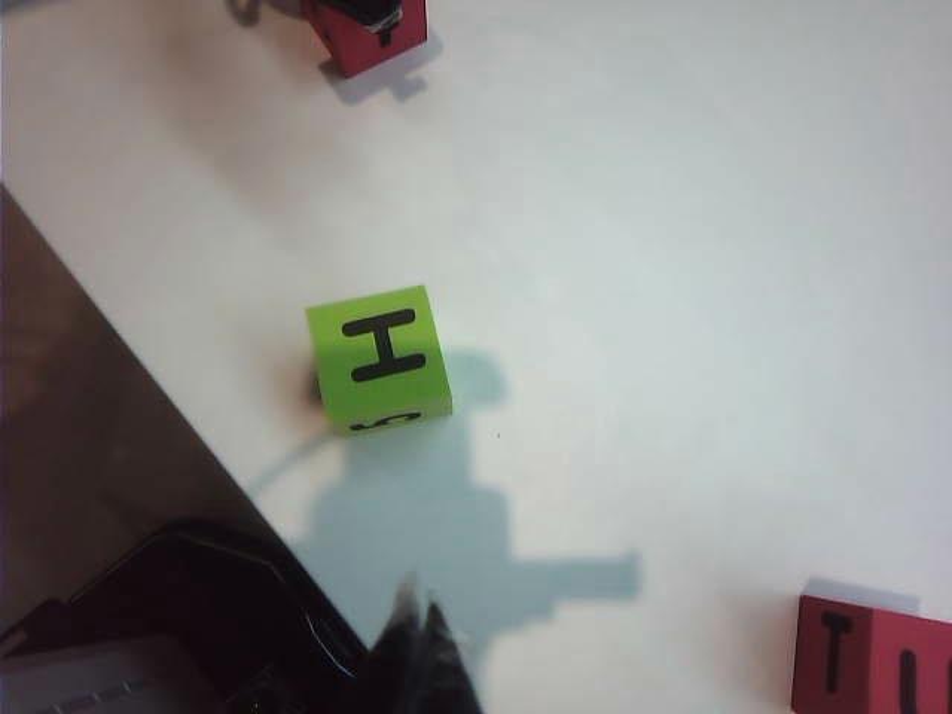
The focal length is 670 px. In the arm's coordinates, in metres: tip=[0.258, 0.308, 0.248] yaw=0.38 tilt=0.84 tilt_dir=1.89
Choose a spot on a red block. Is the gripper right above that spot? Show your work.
Red block: at (359, 48)
Going straight down, the gripper lands at: (437, 576)
Error right in the image ≈ -0.049 m
Error up in the image ≈ 0.258 m
Image right, in the arm's axes = (cos(yaw), sin(yaw)) = (cos(0.38), sin(0.38)) = (0.929, 0.371)
Image up, in the arm's axes = (-sin(yaw), cos(yaw)) = (-0.371, 0.929)
Move = error right * image right + error up * image up = -0.049 * (0.929, 0.371) + 0.258 * (-0.371, 0.929) = (-0.141, 0.222) m
New position = tip + move = (0.258, 0.308) + (-0.141, 0.222) = (0.117, 0.530) m
Distance to move = sqrt((-0.141)^2 + 0.222^2) = 0.263 m
Lined up (within 0.02 m)? 0.263 >= 0.02, so no
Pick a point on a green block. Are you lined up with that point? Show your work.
Green block: at (381, 371)
Going straight down, the gripper lands at: (437, 576)
Error right in the image ≈ -0.025 m
Error up in the image ≈ 0.080 m
Image right, in the arm's axes = (cos(yaw), sin(yaw)) = (cos(0.38), sin(0.38)) = (0.929, 0.371)
Image up, in the arm's axes = (-sin(yaw), cos(yaw)) = (-0.371, 0.929)
Move = error right * image right + error up * image up = -0.025 * (0.929, 0.371) + 0.080 * (-0.371, 0.929) = (-0.053, 0.065) m
New position = tip + move = (0.258, 0.308) + (-0.053, 0.065) = (0.205, 0.373) m
Distance to move = sqrt((-0.053)^2 + 0.065^2) = 0.084 m
Lined up (within 0.02 m)? 0.084 >= 0.02, so no
